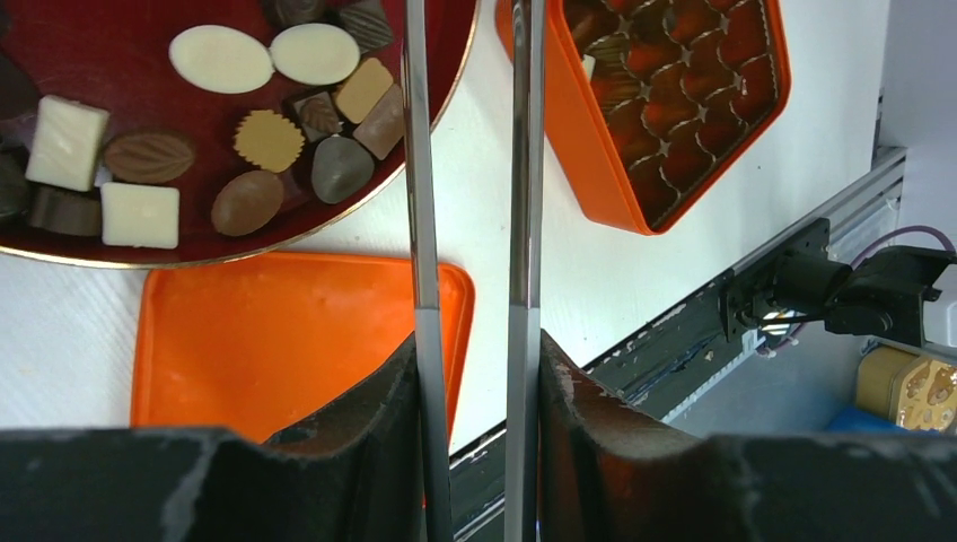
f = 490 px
If the dark red plate seen at 102,34 were nudged away from the picture's centre line, which way would it travel, left or right?
left

Would turning the camera left reduce the error in centring the dark red plate seen at 102,34?
yes

